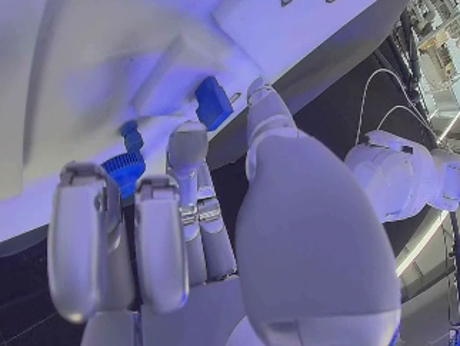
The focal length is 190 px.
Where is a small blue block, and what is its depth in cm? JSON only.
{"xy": [213, 99], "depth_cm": 12.5}
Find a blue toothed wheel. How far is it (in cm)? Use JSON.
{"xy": [123, 170], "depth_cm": 15.1}
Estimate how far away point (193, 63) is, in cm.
10.9
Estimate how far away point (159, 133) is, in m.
0.168
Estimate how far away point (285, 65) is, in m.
0.194
